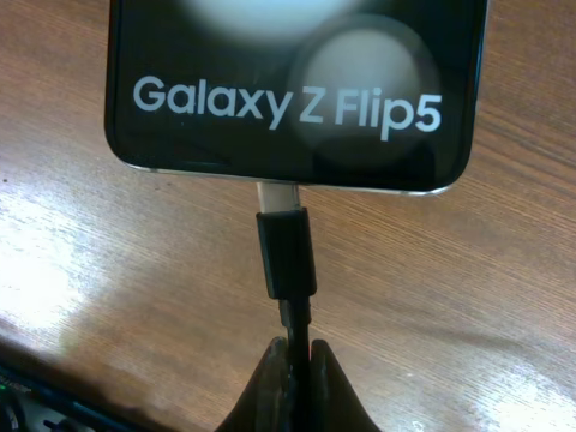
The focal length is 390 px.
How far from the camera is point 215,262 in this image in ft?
1.07

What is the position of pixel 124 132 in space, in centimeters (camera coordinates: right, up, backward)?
(-3.2, 1.6, -7.8)

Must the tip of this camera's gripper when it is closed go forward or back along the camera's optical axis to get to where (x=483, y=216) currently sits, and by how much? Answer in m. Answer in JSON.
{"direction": "forward", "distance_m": 0.188}

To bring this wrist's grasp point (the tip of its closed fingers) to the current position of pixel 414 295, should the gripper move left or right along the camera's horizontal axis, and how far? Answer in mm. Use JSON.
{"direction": "right", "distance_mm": 95}

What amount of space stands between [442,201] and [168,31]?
0.836ft

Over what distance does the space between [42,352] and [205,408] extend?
0.16 metres

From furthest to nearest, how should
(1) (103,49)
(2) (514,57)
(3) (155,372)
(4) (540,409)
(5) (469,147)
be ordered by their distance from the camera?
(3) (155,372) > (1) (103,49) > (4) (540,409) > (2) (514,57) > (5) (469,147)

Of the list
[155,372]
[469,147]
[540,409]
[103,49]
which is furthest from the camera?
[155,372]

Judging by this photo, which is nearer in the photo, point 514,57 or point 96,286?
point 514,57

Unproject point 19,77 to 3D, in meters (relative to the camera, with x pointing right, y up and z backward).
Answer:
(-0.229, 0.119, -0.341)

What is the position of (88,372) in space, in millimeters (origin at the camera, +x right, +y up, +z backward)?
(-182, -143, -362)

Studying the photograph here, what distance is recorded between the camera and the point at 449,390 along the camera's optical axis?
0.993 ft

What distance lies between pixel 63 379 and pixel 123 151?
0.38 m

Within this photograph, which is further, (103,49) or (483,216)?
(103,49)

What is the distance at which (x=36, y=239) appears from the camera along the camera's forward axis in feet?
1.17

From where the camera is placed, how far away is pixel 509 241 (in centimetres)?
28.1

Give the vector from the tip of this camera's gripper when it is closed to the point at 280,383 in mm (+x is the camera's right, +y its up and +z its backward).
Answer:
(-5, 5, 26)

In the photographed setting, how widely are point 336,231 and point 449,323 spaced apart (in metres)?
0.11

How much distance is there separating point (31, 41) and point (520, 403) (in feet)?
1.63

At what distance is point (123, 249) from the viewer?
34.1 cm

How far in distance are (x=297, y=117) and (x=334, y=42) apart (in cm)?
1.5

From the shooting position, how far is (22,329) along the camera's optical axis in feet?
1.21

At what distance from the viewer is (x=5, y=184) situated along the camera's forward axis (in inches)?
13.98

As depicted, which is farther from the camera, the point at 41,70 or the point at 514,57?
the point at 41,70

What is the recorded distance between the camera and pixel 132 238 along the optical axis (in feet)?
1.11

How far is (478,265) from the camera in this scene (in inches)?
11.32

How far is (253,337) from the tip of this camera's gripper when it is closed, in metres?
0.24
